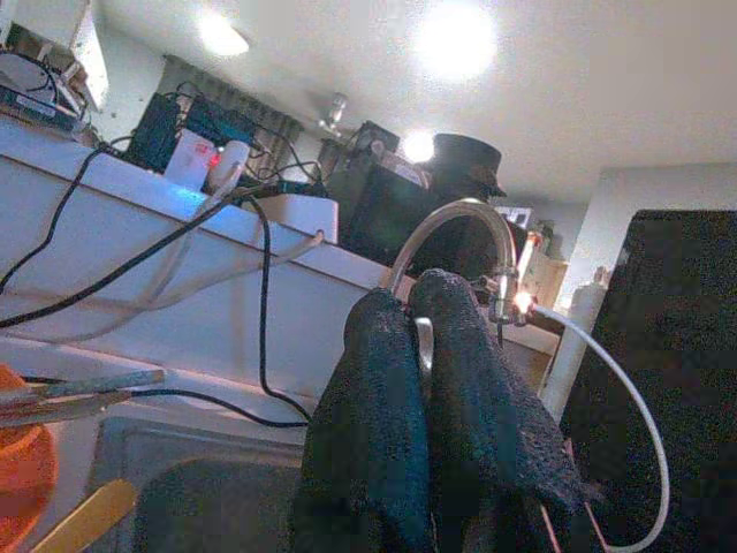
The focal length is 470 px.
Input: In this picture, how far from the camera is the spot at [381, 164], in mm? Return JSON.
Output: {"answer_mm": 684}
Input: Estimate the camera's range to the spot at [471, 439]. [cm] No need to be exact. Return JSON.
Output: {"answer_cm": 6}
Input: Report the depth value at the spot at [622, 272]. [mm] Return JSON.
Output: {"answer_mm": 622}
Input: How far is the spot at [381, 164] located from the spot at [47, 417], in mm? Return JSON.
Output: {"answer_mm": 518}
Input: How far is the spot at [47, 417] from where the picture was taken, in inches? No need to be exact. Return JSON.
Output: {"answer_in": 11}
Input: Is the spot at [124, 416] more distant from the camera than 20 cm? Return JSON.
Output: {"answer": true}
